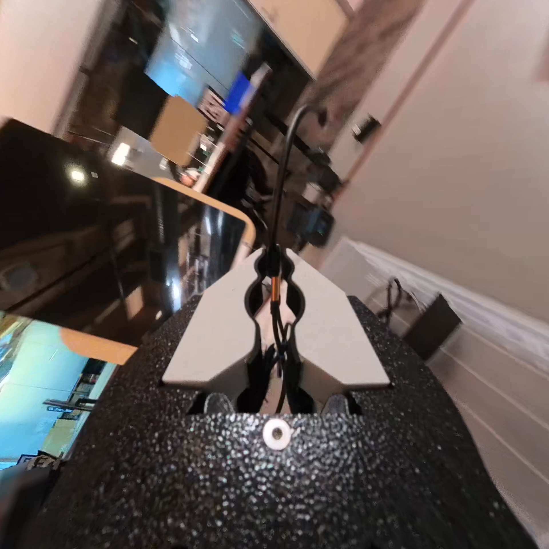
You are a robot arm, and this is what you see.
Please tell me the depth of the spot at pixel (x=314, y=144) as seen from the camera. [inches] 101.1in
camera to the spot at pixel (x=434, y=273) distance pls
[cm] 31.9cm
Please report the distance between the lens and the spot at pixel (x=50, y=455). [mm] 3295mm
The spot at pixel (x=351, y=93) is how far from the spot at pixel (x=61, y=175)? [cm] 281.7cm
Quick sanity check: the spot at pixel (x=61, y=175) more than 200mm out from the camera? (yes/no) yes
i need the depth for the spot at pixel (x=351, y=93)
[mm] 2349mm
